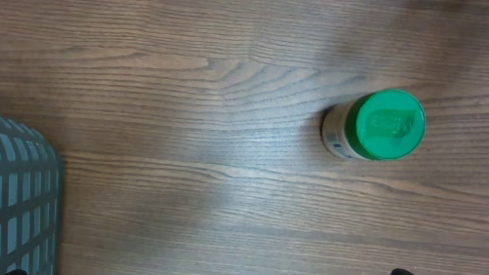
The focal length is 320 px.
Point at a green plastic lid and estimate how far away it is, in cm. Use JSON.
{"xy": [386, 122], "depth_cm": 29.3}
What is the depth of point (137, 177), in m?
0.38
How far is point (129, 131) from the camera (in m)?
0.38
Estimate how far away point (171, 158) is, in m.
0.38
